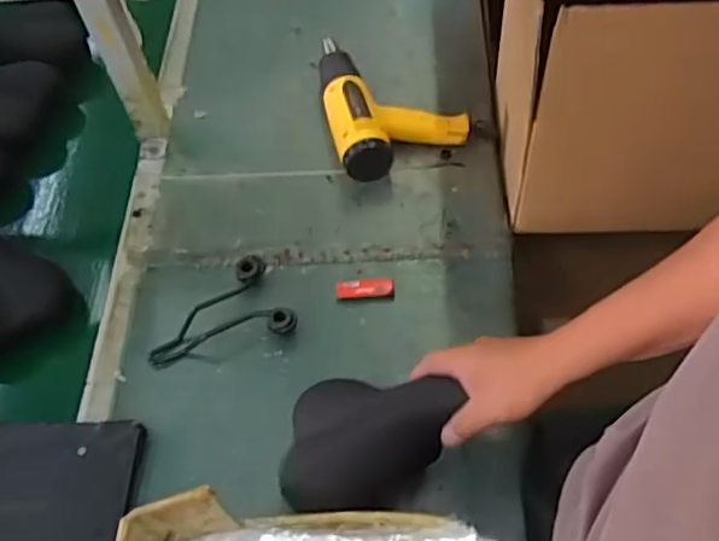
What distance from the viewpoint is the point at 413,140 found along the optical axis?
1.029 metres

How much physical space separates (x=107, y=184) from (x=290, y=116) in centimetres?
31.5

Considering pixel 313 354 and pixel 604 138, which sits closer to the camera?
pixel 604 138

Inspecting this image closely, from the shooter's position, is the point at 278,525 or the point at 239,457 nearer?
the point at 278,525

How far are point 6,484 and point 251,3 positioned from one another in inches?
32.81

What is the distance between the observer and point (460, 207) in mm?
961

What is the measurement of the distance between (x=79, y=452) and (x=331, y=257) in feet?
1.289

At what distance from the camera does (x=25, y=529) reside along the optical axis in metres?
0.746

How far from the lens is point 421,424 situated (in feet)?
2.233

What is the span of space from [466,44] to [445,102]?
0.445ft

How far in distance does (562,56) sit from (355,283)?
1.235 ft

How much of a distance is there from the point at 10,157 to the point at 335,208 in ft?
1.641

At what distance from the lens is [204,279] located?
2.961ft

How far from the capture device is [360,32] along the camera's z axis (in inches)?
45.84

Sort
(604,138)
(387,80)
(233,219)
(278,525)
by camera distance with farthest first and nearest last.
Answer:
(387,80) > (233,219) > (604,138) > (278,525)

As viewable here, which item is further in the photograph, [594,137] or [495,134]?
[495,134]

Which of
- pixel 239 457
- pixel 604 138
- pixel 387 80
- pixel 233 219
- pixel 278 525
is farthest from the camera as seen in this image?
pixel 387 80

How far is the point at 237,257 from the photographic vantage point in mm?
949

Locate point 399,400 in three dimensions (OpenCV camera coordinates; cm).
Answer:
(4.1, 13.1, 69.9)

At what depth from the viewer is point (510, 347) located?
24.16 inches

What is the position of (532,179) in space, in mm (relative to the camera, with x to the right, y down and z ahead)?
(204, -107, 818)

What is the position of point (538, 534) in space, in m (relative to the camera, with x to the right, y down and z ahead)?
(0.196, 0.288, 0.757)

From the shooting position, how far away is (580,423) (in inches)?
31.46
